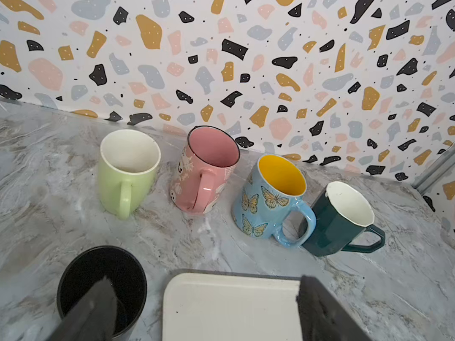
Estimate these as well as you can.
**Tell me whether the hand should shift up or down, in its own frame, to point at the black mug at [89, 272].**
down

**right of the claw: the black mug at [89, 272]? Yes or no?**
no

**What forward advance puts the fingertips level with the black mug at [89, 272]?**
15.0 cm

